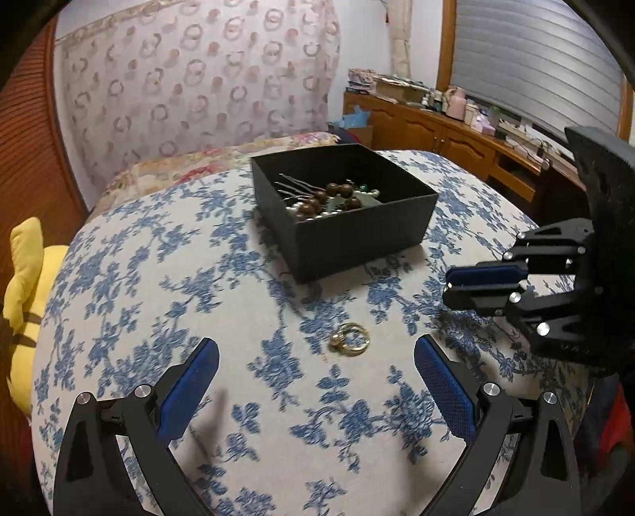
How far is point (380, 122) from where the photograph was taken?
5.292ft

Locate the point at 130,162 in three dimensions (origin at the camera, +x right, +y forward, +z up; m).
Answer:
(-1.522, 1.415, 0.878)

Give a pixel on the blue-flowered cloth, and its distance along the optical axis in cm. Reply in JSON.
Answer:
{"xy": [238, 278], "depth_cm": 18.5}

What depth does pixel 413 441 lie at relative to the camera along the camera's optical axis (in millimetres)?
105

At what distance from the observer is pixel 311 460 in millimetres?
99

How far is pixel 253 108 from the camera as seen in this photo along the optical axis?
64.57 inches

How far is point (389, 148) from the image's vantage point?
5.378ft

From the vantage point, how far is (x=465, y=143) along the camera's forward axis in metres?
1.079

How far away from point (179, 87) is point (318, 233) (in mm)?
2023

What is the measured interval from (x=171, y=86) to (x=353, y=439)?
2.143 metres

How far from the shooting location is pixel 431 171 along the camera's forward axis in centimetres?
36.1

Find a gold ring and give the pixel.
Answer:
(349, 337)

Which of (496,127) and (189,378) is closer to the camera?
(189,378)

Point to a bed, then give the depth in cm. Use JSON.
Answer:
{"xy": [119, 318], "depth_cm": 14.9}

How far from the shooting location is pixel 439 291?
18.2cm

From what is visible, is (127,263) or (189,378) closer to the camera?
(189,378)

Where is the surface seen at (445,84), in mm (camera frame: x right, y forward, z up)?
(1021, 1314, 1481)

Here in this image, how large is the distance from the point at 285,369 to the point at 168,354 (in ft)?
0.268

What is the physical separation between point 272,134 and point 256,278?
2100mm
